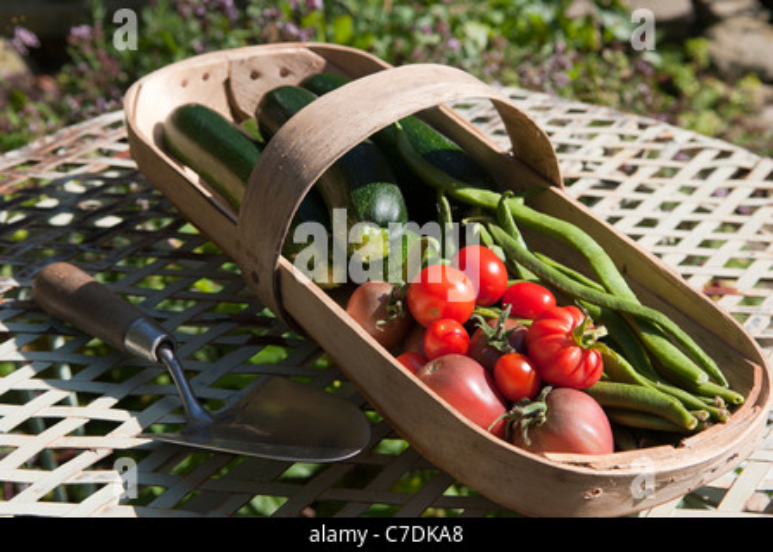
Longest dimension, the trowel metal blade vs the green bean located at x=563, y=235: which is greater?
the green bean
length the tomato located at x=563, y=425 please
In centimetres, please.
about 6.4 cm
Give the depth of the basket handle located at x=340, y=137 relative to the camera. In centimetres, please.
about 94.8 cm
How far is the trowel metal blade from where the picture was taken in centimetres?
about 93.5 cm
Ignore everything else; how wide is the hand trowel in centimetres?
about 7.6 cm
